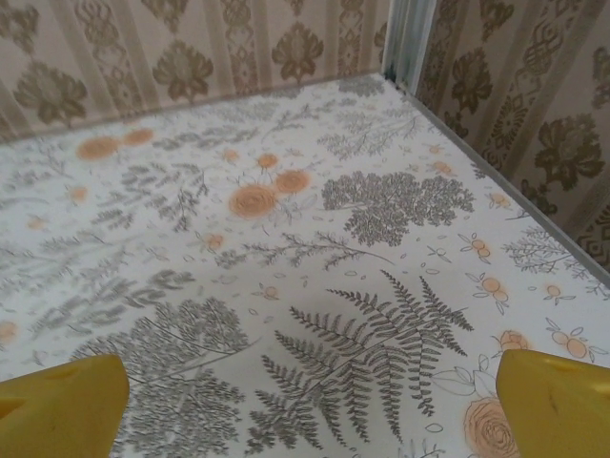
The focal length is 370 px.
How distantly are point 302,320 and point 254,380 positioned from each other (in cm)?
4.9

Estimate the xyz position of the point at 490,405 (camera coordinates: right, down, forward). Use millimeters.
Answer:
(104, 100, 210)

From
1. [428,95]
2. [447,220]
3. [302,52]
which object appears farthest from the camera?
[428,95]

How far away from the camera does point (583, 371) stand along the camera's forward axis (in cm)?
7.5

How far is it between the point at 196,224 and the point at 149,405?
139mm

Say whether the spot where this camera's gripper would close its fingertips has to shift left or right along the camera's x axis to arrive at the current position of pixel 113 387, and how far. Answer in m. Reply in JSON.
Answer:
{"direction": "left", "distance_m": 0.048}

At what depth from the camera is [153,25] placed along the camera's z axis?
0.388 metres

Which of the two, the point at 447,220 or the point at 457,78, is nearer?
the point at 447,220

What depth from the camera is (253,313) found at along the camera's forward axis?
0.249 metres

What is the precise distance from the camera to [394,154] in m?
0.364

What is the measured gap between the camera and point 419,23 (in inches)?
18.10

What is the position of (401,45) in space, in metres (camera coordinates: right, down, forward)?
(0.123, -0.239, 0.482)

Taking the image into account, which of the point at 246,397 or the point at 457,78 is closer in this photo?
the point at 246,397

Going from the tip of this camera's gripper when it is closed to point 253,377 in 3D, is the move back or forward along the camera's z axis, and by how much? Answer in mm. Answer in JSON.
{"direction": "forward", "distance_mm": 128}

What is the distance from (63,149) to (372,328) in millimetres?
347

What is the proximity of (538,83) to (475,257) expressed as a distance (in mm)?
189

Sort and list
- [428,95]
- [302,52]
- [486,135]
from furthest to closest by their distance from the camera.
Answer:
1. [428,95]
2. [302,52]
3. [486,135]

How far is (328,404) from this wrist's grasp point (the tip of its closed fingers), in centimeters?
13.5

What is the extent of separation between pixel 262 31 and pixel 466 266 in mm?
347

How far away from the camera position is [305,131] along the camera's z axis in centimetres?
39.0

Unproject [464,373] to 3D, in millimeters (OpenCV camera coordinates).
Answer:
(94, 87, 222)

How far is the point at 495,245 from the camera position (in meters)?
0.287

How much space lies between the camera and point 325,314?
249 millimetres

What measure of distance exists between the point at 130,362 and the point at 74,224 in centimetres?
14.0

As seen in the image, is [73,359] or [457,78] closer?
[73,359]

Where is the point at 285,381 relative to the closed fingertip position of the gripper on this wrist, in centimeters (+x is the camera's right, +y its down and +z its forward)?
(-1.4, 5.5, 12.7)

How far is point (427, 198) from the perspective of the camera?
32.2 centimetres
